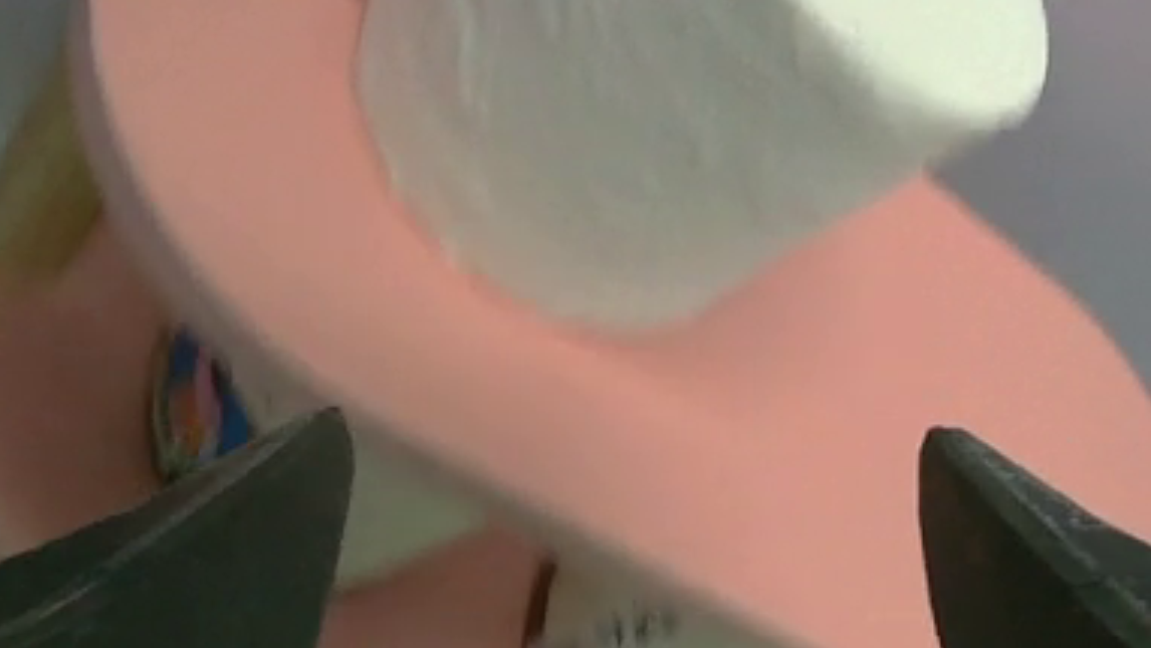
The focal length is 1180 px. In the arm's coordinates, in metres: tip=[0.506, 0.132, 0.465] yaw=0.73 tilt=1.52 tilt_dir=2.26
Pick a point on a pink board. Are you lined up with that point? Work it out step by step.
Pink board: pixel (712, 390)
Spot straight below the gripper: (343, 621)
Gap right in the image ≈ 0.080 m
Gap up in the image ≈ 0.077 m
Image right, in the arm's axes = (cos(yaw), sin(yaw)) = (cos(0.73), sin(0.73)) = (0.745, 0.667)
Image up, in the arm's axes = (-sin(yaw), cos(yaw)) = (-0.667, 0.745)
Move = gap right × image right + gap up × image up = 0.080 × (0.745, 0.667) + 0.077 × (-0.667, 0.745) = (0.008, 0.111) m
Target = tip + move = (0.506, 0.132) + (0.008, 0.111) = (0.514, 0.243) m
Length of the move = √(0.008² + 0.111²) = 0.111 m
Lined up (within 0.02 m)? 0.111 ≥ 0.02, so no
